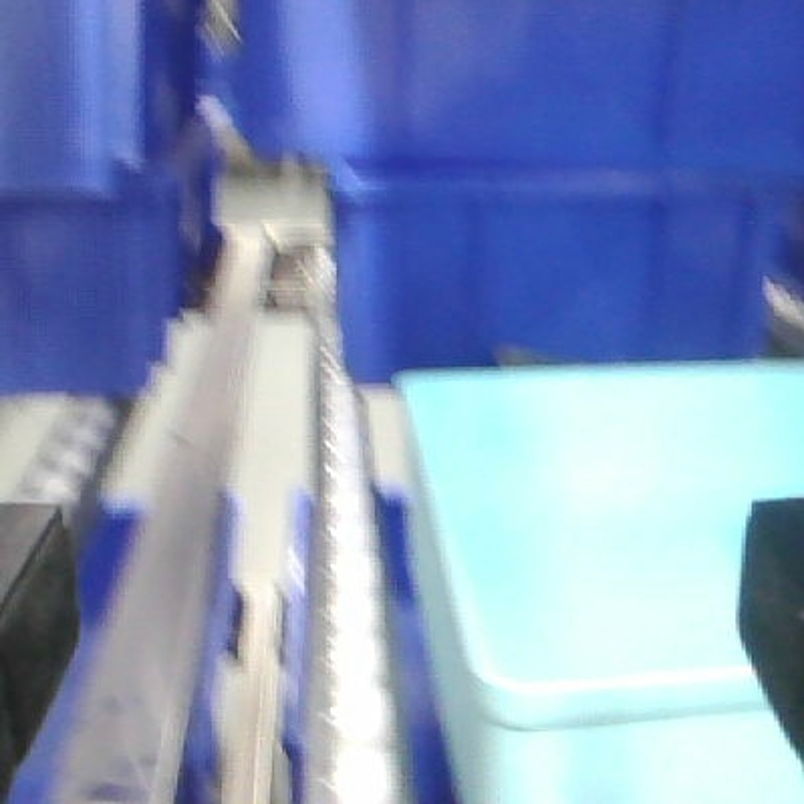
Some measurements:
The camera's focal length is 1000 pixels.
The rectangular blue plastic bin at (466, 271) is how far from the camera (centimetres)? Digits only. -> 70.7
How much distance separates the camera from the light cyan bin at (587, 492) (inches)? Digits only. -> 20.8
